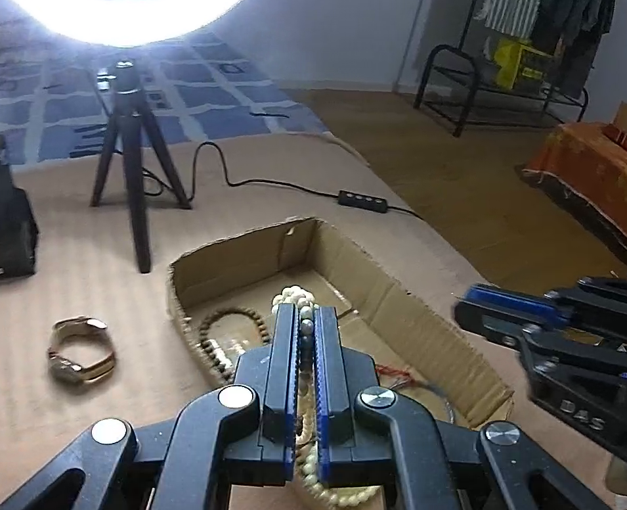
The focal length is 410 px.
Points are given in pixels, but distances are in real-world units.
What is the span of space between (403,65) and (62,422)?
7.261 feet

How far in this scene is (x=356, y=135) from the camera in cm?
154.3

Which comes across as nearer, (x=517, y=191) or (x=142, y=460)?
(x=142, y=460)

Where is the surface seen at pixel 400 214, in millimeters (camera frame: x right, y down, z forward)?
(121, -55, 553)

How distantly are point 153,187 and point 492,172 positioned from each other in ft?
4.704

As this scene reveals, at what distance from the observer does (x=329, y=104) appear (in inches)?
68.02

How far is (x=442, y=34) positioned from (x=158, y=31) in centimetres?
216.6

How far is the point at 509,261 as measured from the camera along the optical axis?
1088mm

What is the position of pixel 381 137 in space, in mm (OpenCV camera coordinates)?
(277, -467, 1563)

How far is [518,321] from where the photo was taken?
178 millimetres

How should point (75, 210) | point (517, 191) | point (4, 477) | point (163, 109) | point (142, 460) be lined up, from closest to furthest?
point (142, 460), point (4, 477), point (75, 210), point (163, 109), point (517, 191)

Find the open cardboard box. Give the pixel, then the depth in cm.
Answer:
(407, 306), 34.4 cm

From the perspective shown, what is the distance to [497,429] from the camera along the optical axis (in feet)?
0.228

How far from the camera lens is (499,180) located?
1.490 m

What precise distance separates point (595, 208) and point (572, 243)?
0.231 metres

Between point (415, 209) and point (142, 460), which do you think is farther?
point (415, 209)

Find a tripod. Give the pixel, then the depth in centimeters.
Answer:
[131, 168], 34.8 centimeters

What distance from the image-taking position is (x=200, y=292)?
13.70 inches

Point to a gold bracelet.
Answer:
(82, 349)

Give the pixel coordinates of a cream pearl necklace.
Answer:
(295, 298)

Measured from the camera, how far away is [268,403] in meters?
0.080
